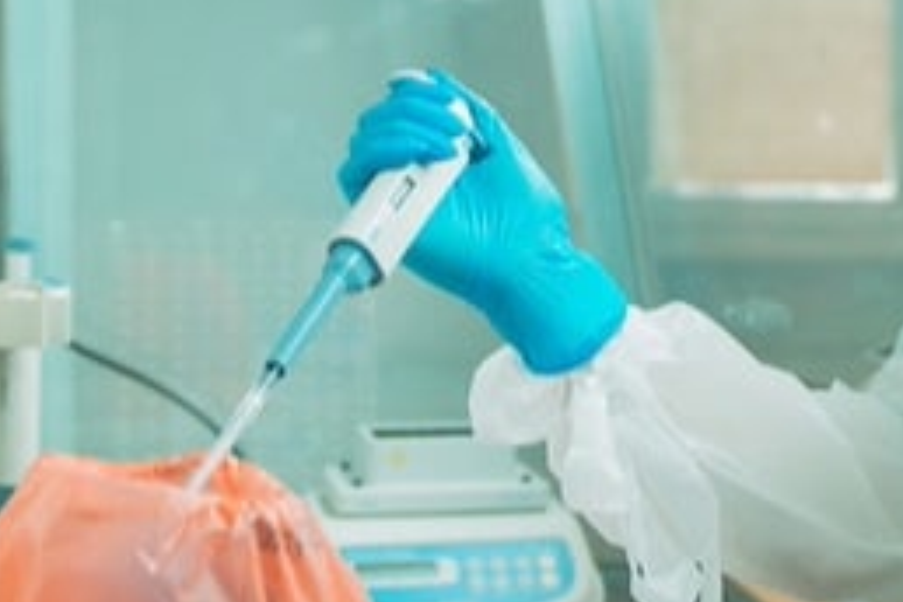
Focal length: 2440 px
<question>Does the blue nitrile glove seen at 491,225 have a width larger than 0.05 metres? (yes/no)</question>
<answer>yes</answer>
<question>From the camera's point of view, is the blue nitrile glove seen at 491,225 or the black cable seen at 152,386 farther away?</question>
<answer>the black cable</answer>
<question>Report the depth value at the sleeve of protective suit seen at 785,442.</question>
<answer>1.49 metres</answer>
